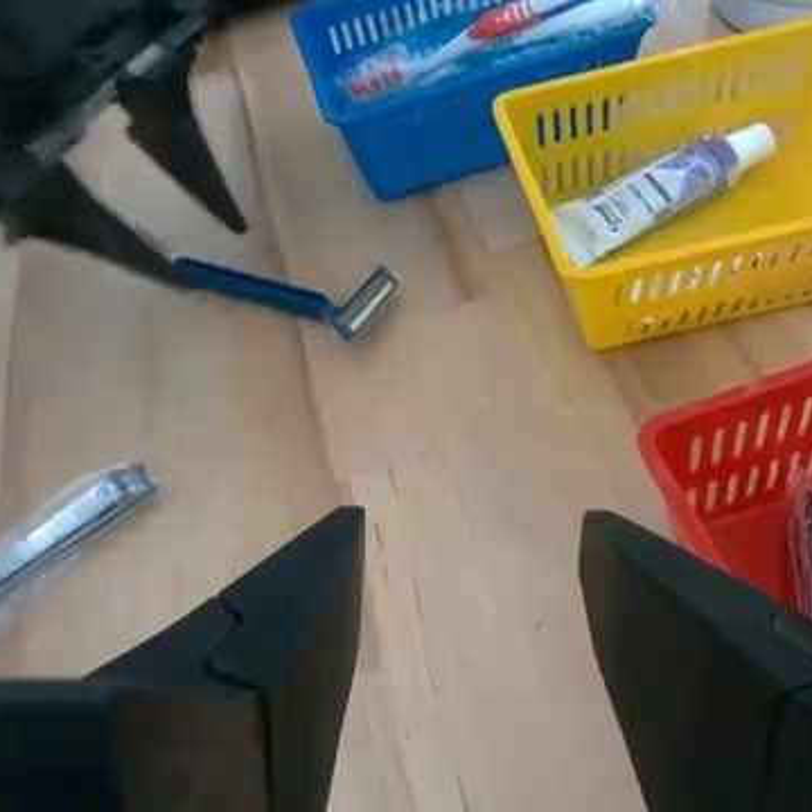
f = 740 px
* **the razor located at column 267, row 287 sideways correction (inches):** left 3.1
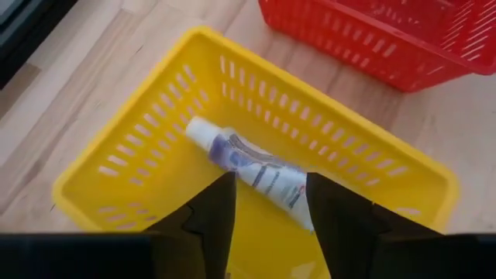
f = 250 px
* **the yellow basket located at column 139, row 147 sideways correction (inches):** left 2.8
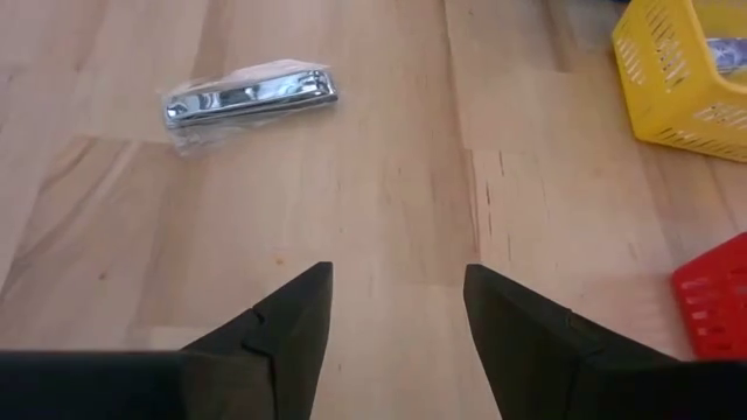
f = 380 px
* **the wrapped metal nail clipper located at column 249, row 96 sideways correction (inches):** left 2.6
